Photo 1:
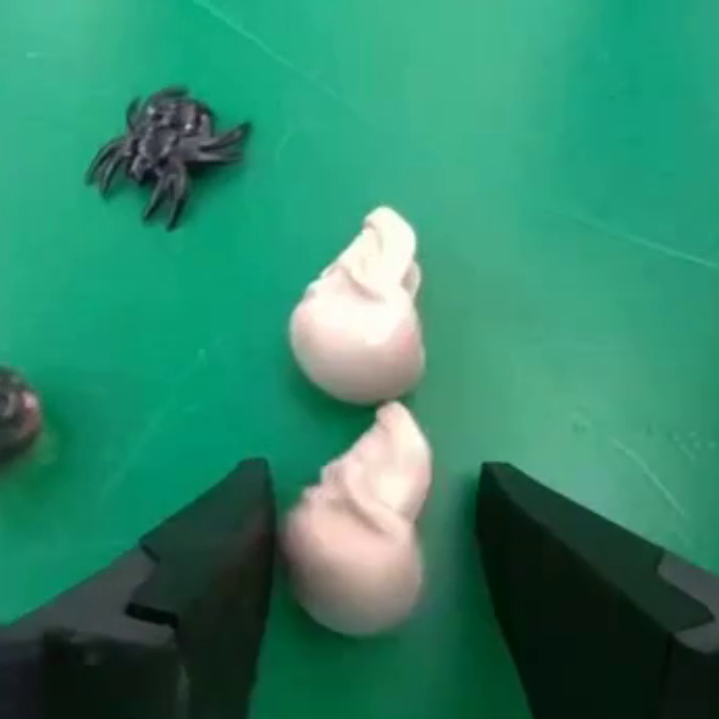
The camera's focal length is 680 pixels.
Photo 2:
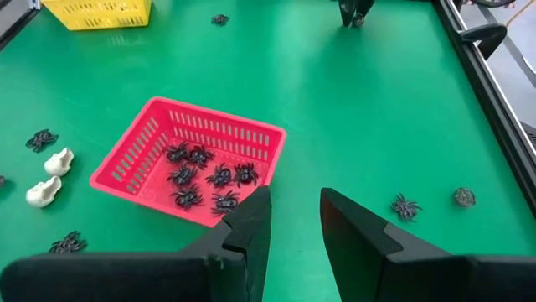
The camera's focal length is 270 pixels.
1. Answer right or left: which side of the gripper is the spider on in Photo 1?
Left.
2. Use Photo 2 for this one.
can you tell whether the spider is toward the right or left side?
Right.
